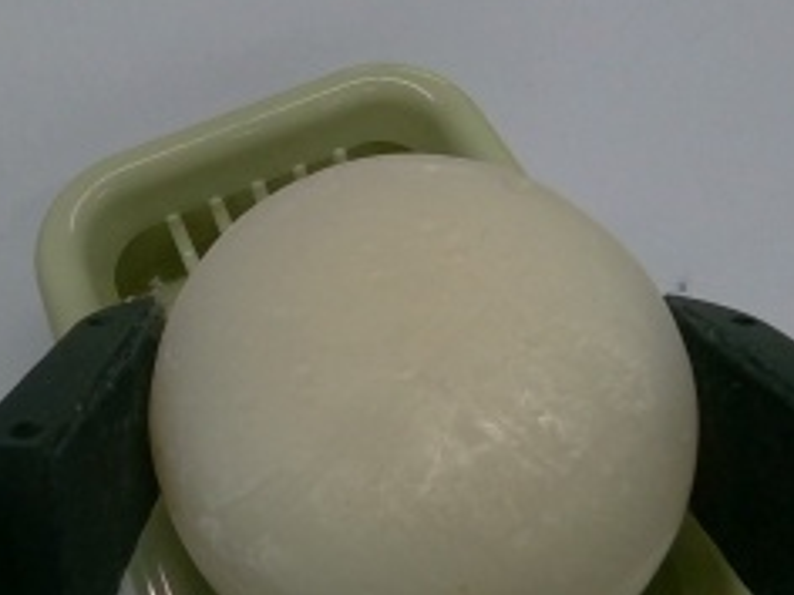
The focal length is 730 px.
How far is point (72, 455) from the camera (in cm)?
6.9
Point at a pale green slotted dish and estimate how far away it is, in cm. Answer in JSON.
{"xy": [129, 216], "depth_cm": 13.5}
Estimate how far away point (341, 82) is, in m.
0.140
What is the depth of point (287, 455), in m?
0.074
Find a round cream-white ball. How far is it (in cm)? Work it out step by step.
Pixel: (425, 418)
Opposite edges: (153, 423), (694, 423)
Span in the image = 694 - 153 = 541 px
True span ~ 6.0 cm
Depth = focal length * true span / span in the image = 730 * 6.0 / 541 = 8.1 cm
